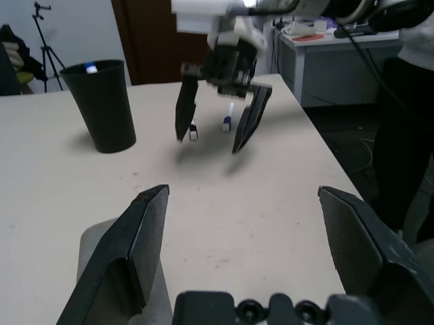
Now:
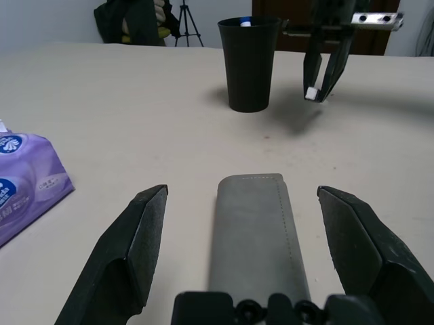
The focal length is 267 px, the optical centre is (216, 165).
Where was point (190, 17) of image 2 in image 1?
[56, 58]
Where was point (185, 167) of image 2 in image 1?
[49, 227]
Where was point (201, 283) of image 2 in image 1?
out of view
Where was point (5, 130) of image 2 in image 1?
out of view
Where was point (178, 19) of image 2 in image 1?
[41, 61]
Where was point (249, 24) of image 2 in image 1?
[95, 69]
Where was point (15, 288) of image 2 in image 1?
out of view
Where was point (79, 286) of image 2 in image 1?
on the gripper
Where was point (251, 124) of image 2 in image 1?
[119, 164]
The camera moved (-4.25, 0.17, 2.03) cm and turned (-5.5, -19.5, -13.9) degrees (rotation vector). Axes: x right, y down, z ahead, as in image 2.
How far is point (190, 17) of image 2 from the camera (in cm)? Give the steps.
Match in image 1: (56, 58)
Lens distortion: small
Without the rotation = (56, 58) rotated by (5.5, 19.5, 13.9) degrees = (187, 18)
Shift in x = 187 − 190 = -3 px, too small to triangulate
Estimated depth ≈ 221.9 cm
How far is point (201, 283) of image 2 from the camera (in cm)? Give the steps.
Match in image 1: out of view, so can't triangulate
Estimated depth ≈ 17.8 cm
